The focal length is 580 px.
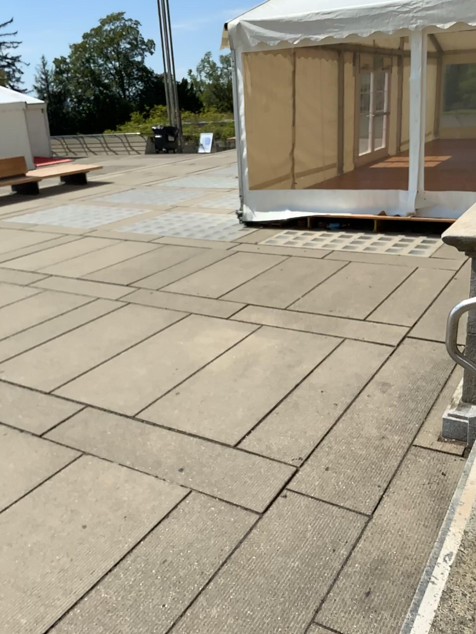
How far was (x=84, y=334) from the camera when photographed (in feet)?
16.1

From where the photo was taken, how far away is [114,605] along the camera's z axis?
7.36 feet

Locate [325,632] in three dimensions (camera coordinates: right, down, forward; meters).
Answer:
(0.31, 1.12, 2.07)

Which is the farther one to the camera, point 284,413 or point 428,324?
point 428,324

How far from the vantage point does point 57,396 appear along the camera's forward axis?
3.92 m

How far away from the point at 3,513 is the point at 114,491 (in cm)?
53

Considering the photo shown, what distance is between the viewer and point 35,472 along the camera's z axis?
311 cm

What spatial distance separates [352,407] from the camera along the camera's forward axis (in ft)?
11.6

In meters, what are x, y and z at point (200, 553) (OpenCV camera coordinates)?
(-0.16, 1.01, 2.47)

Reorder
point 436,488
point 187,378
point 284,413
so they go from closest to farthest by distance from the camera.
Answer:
point 436,488, point 284,413, point 187,378

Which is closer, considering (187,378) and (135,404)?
(135,404)

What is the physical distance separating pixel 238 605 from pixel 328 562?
414 mm

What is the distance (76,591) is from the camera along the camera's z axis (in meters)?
2.32

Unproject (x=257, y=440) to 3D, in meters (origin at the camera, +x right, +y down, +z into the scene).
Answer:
(0.11, 0.69, 3.26)

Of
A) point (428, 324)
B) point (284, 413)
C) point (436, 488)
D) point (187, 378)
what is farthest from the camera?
point (428, 324)

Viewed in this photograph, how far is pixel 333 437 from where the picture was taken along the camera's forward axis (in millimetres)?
3242

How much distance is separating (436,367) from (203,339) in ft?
5.74

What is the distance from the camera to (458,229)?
2734 millimetres

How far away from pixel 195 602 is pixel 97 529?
646 millimetres

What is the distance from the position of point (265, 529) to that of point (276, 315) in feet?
8.47

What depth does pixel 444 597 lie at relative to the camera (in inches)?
80.0

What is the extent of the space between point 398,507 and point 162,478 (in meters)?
1.17

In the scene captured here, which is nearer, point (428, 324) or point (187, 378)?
point (187, 378)
